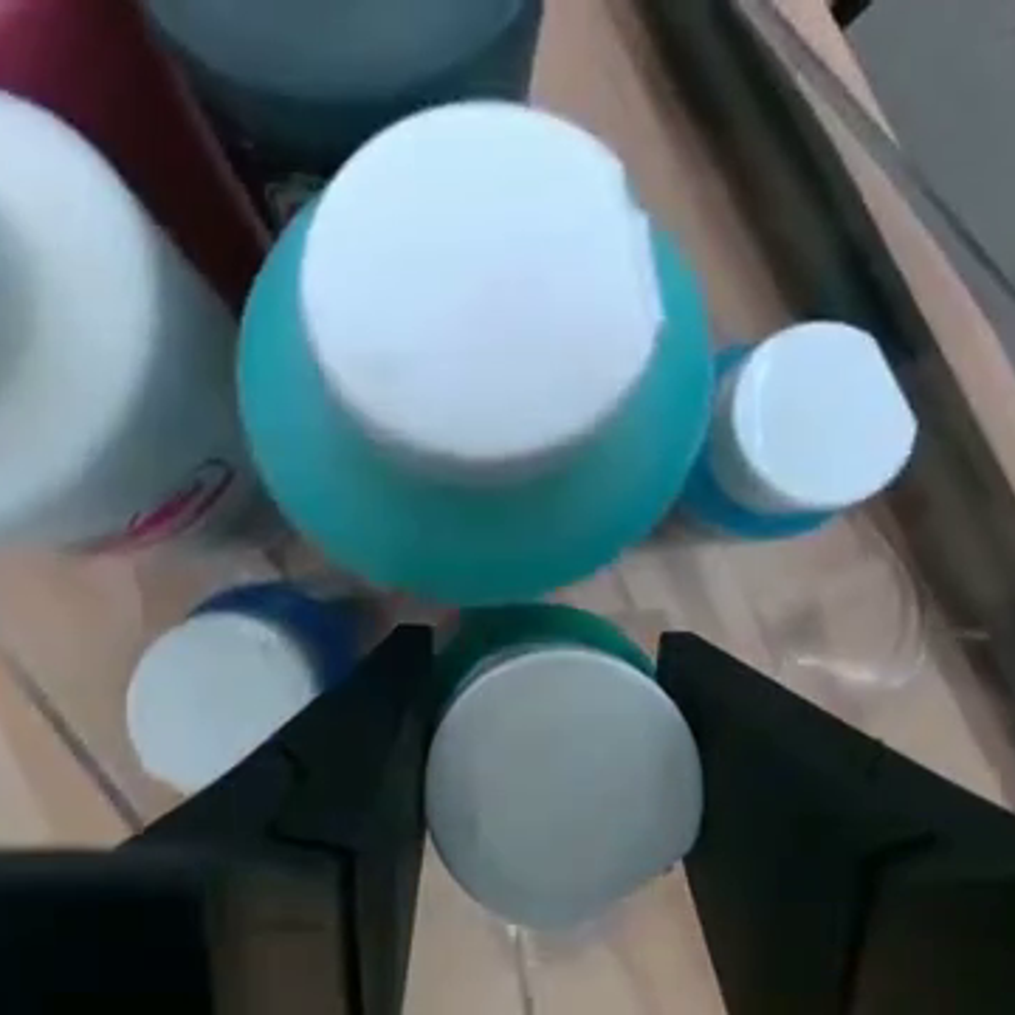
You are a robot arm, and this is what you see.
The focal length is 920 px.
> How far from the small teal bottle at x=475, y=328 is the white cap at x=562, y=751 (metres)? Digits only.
0.041
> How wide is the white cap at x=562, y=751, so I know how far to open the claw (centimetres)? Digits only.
2.5
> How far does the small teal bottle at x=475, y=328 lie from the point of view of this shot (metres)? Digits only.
0.062
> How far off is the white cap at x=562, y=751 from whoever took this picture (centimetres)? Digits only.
8.3
